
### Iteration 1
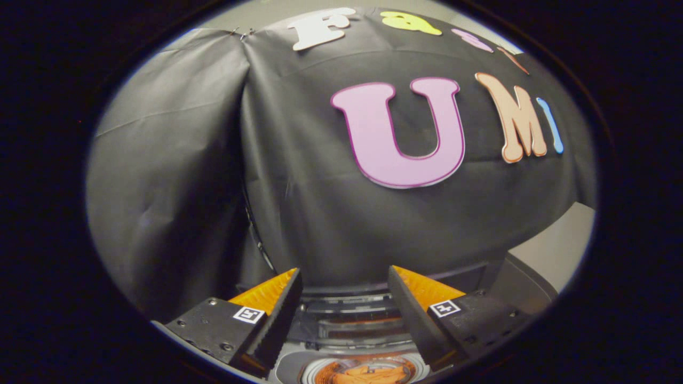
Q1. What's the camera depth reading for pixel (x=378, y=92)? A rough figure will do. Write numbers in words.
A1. Thirteen inches

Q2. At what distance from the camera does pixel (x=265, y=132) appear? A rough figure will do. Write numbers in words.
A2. Fifteen inches

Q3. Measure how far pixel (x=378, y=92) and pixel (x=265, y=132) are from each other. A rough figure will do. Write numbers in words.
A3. Twelve inches


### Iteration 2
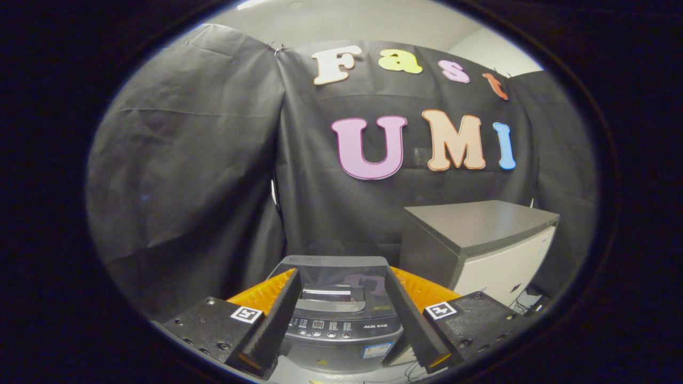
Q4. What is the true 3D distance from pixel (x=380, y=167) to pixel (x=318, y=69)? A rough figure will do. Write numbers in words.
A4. Twenty-two inches

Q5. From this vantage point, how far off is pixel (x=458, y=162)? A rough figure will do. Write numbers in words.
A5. Twenty-two inches

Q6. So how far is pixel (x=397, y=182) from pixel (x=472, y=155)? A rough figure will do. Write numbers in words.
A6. Fifteen inches


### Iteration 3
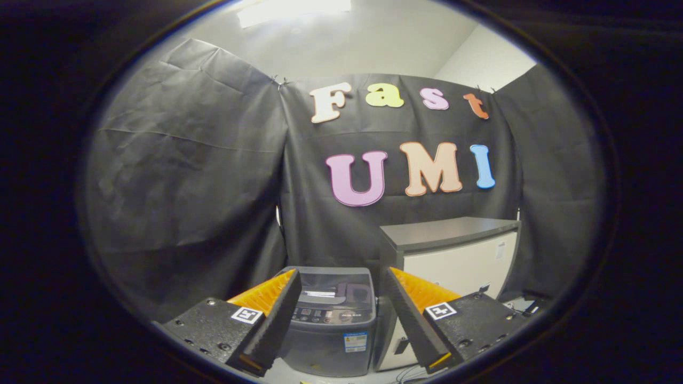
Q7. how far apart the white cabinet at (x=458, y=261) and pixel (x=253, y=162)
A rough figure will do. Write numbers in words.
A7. Thirty inches

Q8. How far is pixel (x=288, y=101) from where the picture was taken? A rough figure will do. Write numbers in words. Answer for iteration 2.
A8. Twenty-two inches

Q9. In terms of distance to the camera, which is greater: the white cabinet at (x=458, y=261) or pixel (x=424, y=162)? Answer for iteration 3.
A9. Pixel (x=424, y=162)

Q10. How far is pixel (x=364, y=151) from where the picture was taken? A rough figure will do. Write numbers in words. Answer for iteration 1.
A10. Fifteen inches

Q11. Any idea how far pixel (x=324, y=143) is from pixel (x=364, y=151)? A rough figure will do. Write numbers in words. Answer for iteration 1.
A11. Four inches

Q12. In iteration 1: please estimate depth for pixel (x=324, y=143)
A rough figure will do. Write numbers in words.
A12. Fifteen inches

